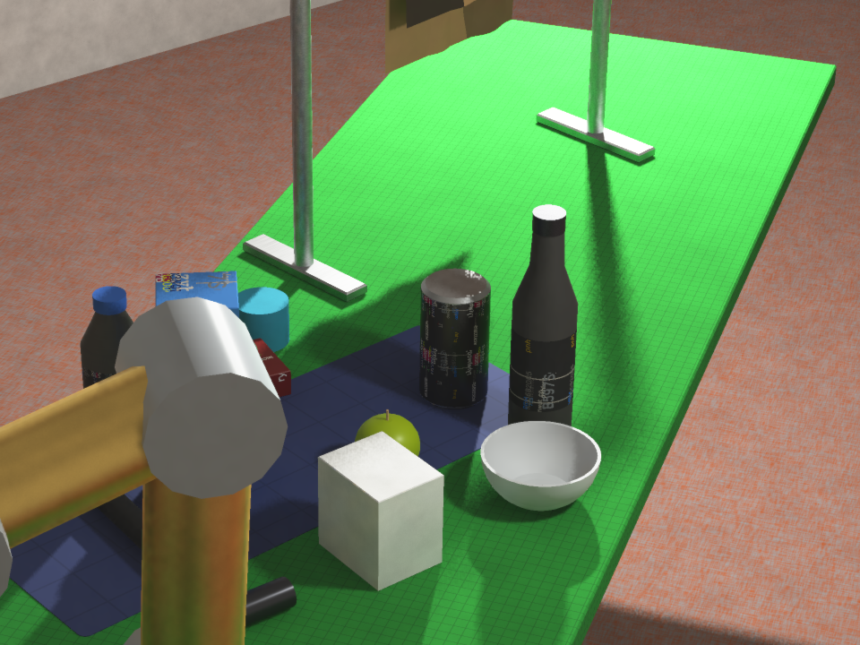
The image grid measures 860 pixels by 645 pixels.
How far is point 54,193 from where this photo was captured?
14.339ft

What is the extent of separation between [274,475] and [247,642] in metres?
0.245

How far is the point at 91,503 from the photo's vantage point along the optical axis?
4.694ft

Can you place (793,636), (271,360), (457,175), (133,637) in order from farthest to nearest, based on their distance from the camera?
(793,636) → (457,175) → (271,360) → (133,637)

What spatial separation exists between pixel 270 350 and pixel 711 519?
4.619ft

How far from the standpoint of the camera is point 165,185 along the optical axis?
440.8cm

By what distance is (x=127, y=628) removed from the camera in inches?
73.10

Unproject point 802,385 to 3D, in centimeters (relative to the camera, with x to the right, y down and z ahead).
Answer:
(62.5, 10.6, 379.1)

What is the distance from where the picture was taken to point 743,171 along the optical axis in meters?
2.622

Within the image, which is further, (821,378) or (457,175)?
(821,378)

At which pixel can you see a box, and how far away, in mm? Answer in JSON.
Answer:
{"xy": [380, 510], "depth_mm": 1865}

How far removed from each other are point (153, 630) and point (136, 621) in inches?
13.12

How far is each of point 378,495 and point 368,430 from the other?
6.67 inches

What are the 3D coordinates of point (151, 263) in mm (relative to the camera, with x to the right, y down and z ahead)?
(-509, -107, 4130)

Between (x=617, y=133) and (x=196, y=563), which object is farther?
(x=617, y=133)

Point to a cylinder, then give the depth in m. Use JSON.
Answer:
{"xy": [266, 315], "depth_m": 2.224}

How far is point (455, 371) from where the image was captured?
83.92 inches

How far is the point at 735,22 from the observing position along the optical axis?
5.181 meters

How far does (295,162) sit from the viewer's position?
2.321 meters
